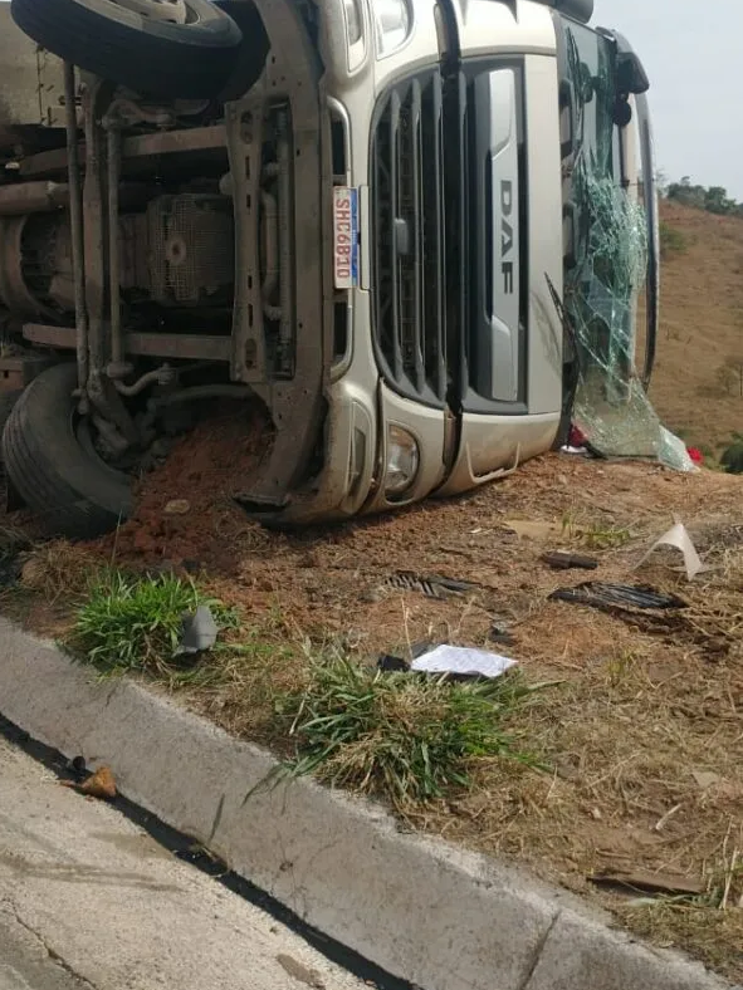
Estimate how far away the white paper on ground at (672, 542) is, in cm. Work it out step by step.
Edges: (639, 564), (683, 524)
Real span ≈ 21.0 cm
Span in the image = √((683 - 639)² + (564 - 524)²) = 59 px
Focal length ≈ 1300 px
Distance = focal length · real span / span in the image = 1300 · 21.0 / 59 = 462.7 cm
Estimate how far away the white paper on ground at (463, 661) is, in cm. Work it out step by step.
Edges: (414, 658), (515, 664)
Real span ≈ 28.9 cm
Span in the image = √((515 - 414)² + (664 - 658)²) = 101 px
Distance = focal length · real span / span in the image = 1300 · 28.9 / 101 = 372.0 cm
